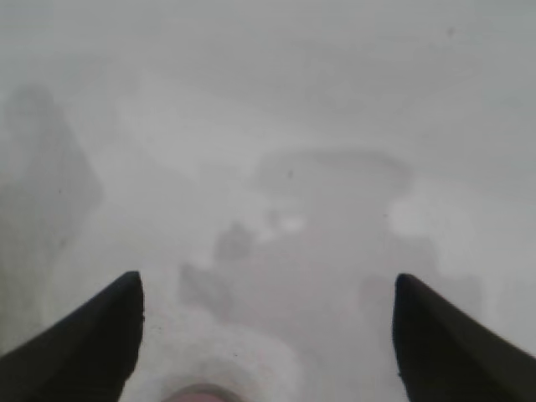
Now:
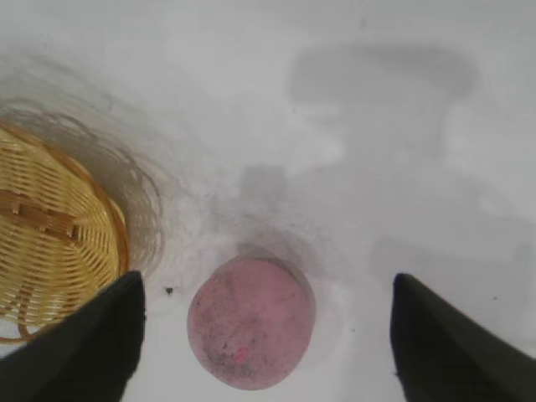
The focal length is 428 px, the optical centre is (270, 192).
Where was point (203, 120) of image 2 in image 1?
[152, 254]
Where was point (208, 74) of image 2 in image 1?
[157, 214]
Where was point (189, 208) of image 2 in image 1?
hidden
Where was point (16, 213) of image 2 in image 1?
out of view
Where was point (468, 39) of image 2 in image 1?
[376, 189]
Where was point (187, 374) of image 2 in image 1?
out of view
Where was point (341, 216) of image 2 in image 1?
[280, 344]
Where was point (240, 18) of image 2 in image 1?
[188, 168]
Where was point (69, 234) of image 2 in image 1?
out of view
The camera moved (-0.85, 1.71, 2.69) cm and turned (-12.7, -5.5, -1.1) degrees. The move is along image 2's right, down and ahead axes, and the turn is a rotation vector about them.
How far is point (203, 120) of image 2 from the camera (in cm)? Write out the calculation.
Match in image 1: (152, 254)
Lens distortion: small
Without the rotation = (152, 254) rotated by (12.7, 5.5, 1.1) degrees = (196, 156)
Disparity in y = 156 − 120 = 36 px
Pixels from centre = 156 − 192 = -36 px
Depth = (focal length × move down − pixels from centre × move ahead) / disparity = (428 × 1.71 − (-36) × 2.69) / 36 = (731.88 − (-96.84)) / 36 = 828.72 / 36 = 23.0 cm
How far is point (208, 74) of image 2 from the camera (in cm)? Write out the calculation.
Match in image 1: (157, 214)
Lens distortion: small
Without the rotation = (157, 214) rotated by (12.7, 5.5, 1.1) degrees = (199, 117)
Disparity in y = 117 − 74 = 43 px
Pixels from centre = 117 − 192 = -75 px
Depth = (focal length × move down − pixels from centre × move ahead) / disparity = (428 × 1.71 − (-75) × 2.69) / 43 = (731.88 − (-201.75)) / 43 = 933.63 / 43 = 21.7 cm
